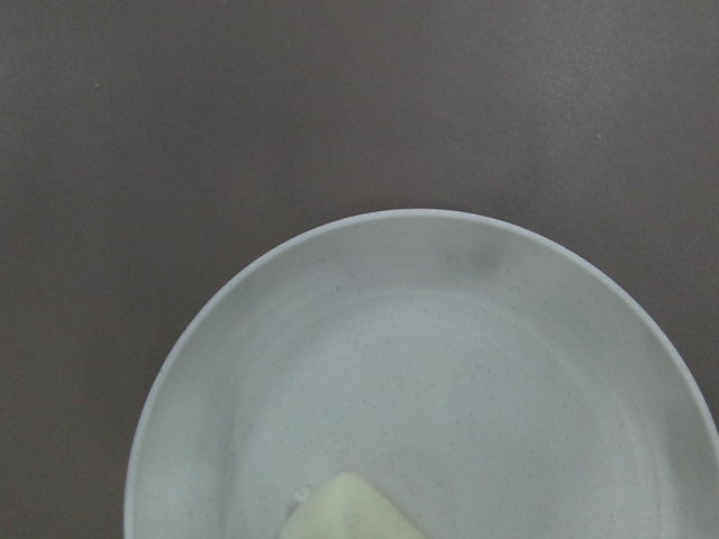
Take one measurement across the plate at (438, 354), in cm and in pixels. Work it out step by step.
Physical size ~ 17.7 cm
Opposite edges: (158, 374), (689, 374)
Apparent size = 689 - 158 = 531 px
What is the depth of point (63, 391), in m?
0.212
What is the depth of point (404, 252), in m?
0.195
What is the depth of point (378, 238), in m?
0.191
